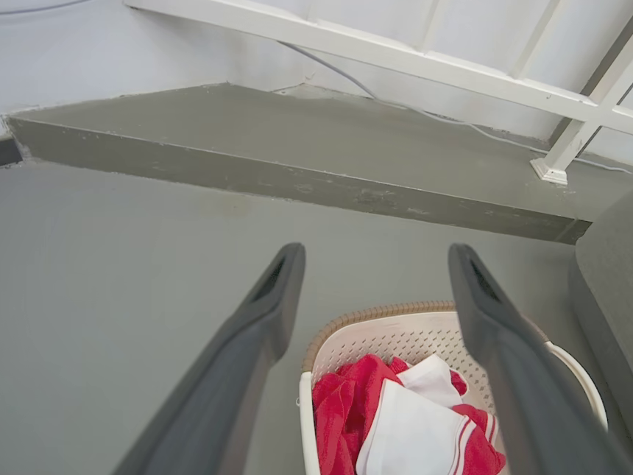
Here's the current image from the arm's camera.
the low concrete step near [305, 180] compared to the point at [483, 50], nearer: low concrete step near [305, 180]
the white railing near [408, 55] z-depth (centimeters): 59
estimated depth of the point at [318, 15] (centimeters): 58
3D dist the low concrete step near [305, 180] to the white railing near [408, 55] (centimeters): 28
